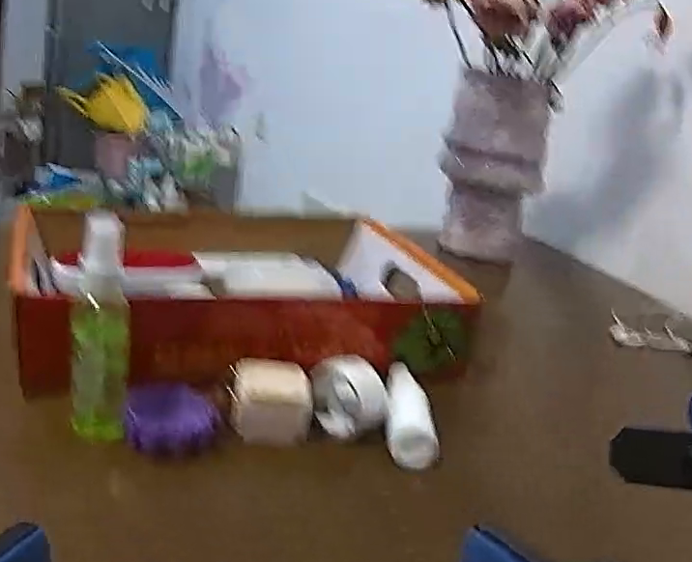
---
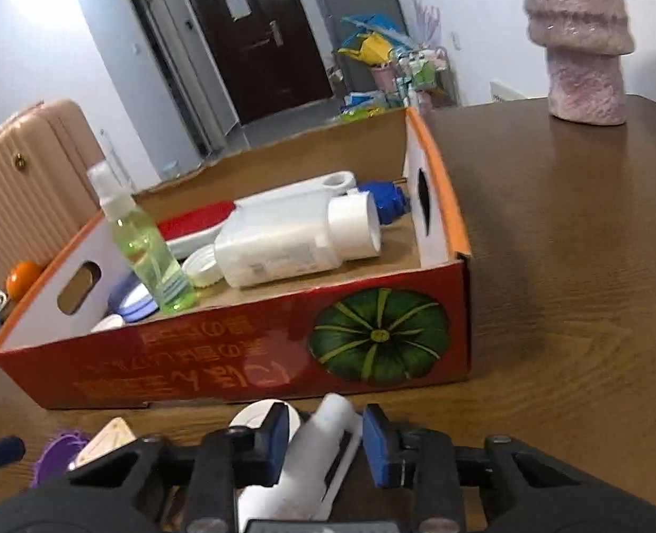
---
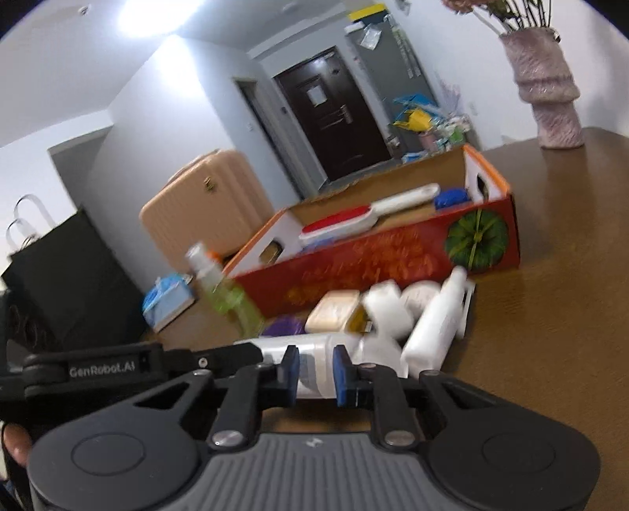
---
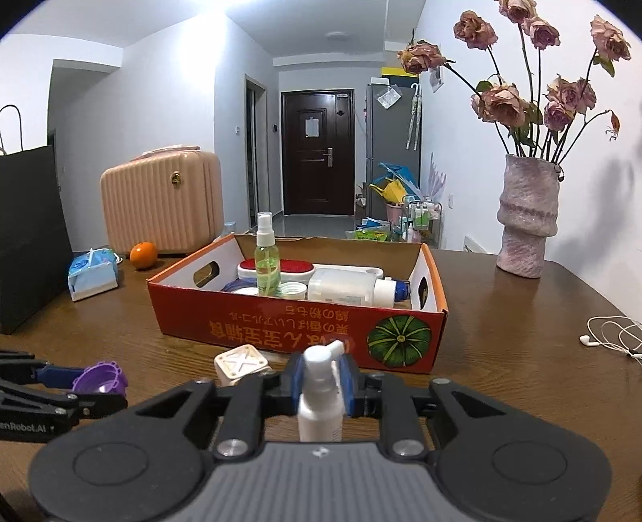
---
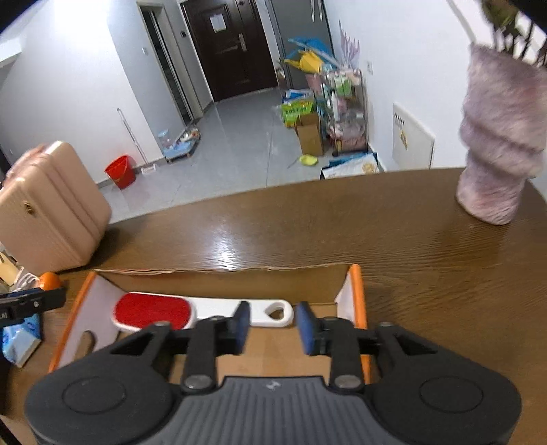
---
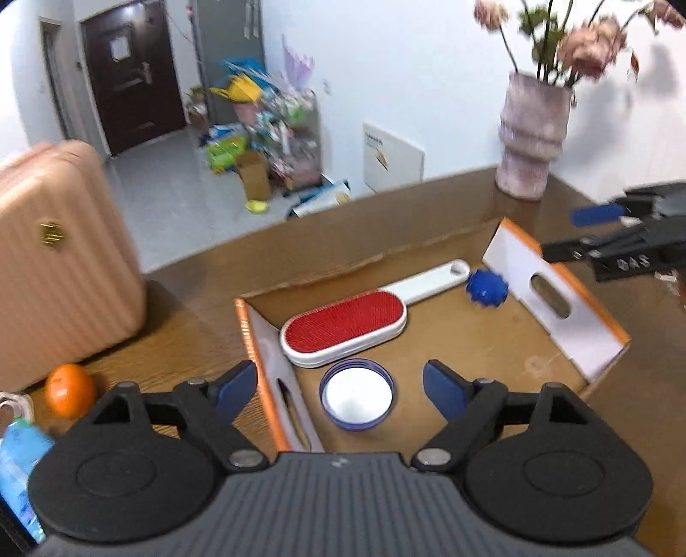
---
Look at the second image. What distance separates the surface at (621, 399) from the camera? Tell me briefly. Estimated at 13.1 cm.
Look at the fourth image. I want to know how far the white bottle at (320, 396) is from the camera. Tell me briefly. 12.4 cm.
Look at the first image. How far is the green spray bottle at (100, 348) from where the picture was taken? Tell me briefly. Roughly 36.8 cm from the viewpoint.
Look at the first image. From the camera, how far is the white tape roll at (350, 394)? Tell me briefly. About 42.0 cm from the camera.
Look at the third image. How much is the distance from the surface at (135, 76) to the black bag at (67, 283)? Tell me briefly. Around 326.6 cm, point to point.
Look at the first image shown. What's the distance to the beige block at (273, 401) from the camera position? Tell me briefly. Roughly 40.7 cm.
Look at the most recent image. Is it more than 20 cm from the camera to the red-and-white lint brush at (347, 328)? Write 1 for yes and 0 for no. 1
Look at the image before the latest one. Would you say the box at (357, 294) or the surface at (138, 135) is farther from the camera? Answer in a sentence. The surface at (138, 135) is the farther one.
